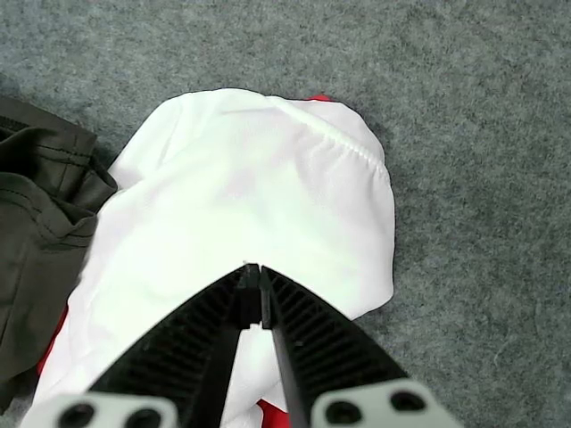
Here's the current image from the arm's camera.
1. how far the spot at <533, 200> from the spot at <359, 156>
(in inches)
~4.3 inches
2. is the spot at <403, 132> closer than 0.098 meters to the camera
No
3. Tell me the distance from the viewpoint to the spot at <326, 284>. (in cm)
~19.8 centimeters
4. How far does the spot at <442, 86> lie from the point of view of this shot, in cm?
~24.2 centimeters
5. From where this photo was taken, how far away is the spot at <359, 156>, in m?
~0.217 meters
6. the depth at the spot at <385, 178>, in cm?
~21.8 centimeters
